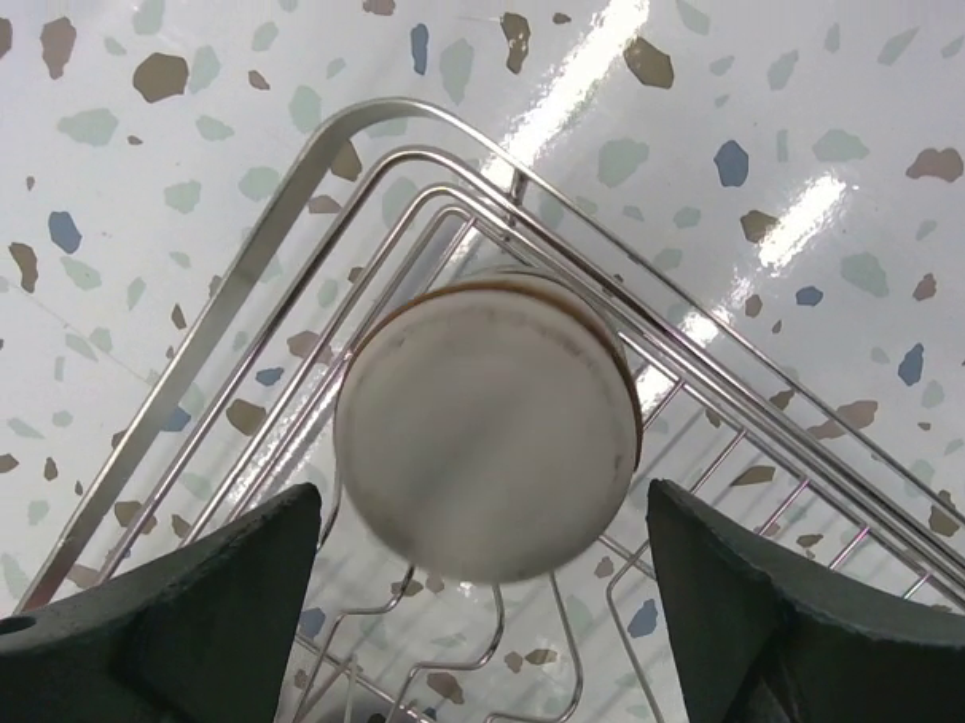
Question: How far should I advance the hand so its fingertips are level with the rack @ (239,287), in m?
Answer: About 0.022 m.

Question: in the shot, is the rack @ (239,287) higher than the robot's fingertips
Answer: Yes.

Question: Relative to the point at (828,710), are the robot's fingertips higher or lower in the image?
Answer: Higher.

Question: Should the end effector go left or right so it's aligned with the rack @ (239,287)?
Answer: Left.

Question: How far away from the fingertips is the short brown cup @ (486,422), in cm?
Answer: About 2.6 cm.

